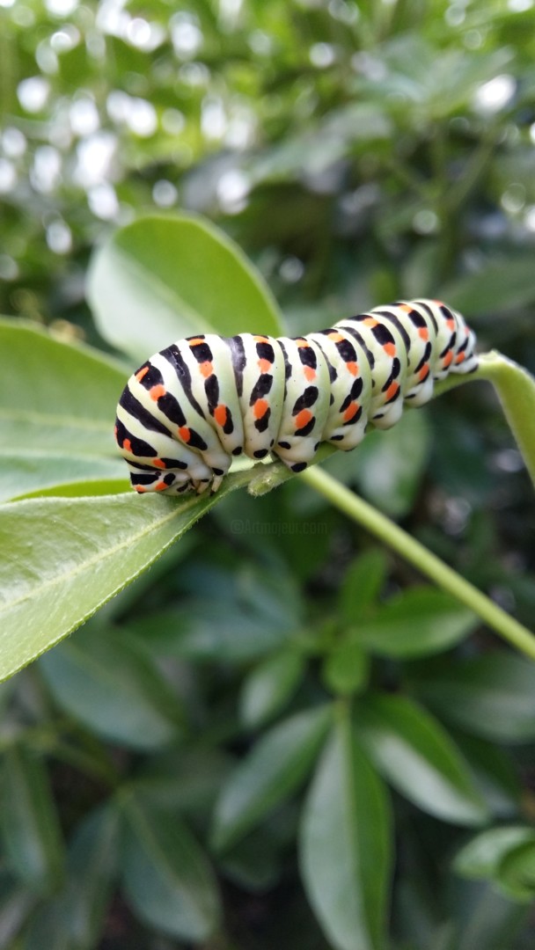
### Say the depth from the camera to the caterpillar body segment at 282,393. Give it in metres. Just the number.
0.089

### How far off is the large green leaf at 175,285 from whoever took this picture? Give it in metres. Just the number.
0.111

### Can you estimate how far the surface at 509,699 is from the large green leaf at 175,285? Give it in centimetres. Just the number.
8.4

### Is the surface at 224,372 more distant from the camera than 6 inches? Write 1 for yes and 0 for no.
0

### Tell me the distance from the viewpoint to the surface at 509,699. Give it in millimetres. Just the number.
145

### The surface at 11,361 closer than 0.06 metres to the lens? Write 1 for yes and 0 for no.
0

